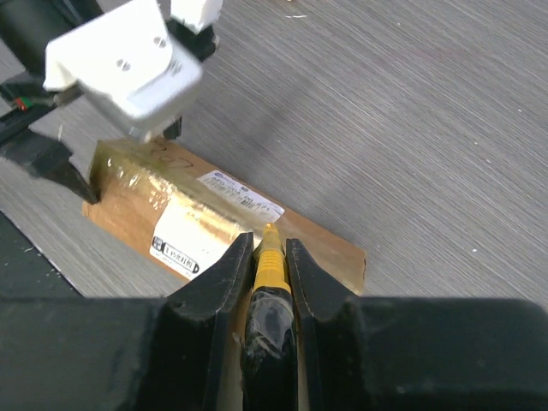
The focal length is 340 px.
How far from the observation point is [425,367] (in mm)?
30

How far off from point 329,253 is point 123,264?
0.691 ft

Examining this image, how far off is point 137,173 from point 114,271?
0.134m

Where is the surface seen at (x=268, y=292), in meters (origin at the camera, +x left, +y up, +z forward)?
(0.002, -0.023, 0.087)

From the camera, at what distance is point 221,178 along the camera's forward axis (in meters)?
0.304

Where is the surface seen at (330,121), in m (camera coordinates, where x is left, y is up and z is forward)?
(-0.058, 0.088, 0.350)

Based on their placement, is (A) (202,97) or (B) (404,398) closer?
(B) (404,398)

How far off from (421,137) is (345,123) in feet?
0.258

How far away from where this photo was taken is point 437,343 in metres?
0.031

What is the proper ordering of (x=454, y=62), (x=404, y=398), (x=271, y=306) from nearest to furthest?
(x=404, y=398) < (x=271, y=306) < (x=454, y=62)

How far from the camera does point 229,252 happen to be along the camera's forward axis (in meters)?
0.120

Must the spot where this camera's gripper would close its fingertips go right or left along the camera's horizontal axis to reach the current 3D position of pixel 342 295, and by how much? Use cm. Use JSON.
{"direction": "right", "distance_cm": 1.9}

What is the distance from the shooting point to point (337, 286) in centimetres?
8.9

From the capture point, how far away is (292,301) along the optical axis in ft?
0.279

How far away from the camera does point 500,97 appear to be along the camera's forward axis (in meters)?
0.343

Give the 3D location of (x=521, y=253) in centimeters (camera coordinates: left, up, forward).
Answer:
(-23.5, -4.7, 31.7)

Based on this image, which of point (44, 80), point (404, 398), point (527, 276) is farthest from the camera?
point (527, 276)

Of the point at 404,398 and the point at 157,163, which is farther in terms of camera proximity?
the point at 157,163

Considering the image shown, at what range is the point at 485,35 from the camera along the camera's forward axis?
0.355 meters

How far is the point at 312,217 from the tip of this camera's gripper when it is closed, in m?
0.190

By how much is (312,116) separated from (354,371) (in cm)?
33.7

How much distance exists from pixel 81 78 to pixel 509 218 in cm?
36.6

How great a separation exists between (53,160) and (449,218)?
32.7 centimetres

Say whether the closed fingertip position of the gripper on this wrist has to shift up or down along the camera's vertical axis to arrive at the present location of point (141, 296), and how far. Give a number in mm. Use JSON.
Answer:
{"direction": "down", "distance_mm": 73}

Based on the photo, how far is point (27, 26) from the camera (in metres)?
0.171

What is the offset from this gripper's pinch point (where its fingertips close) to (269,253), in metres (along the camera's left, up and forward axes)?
(-0.001, 0.001, -0.033)

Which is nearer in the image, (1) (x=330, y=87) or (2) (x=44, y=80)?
(2) (x=44, y=80)
